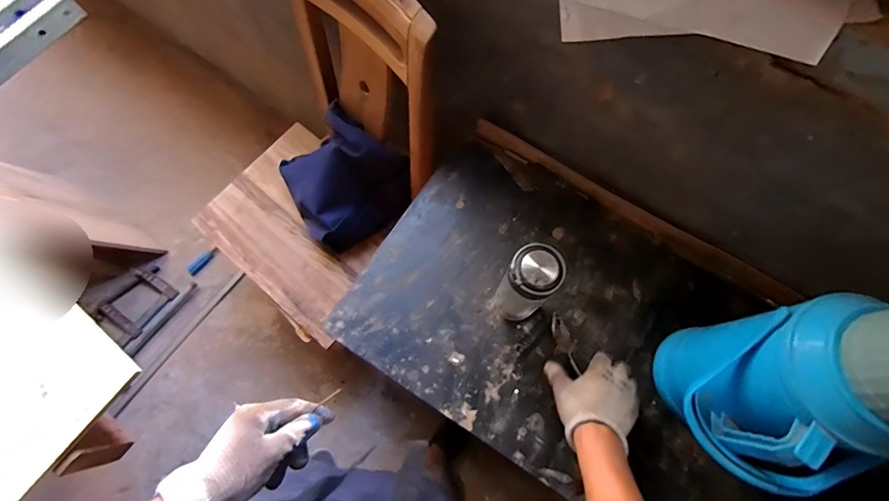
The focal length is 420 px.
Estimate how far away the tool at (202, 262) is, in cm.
148.0
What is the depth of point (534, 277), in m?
0.577
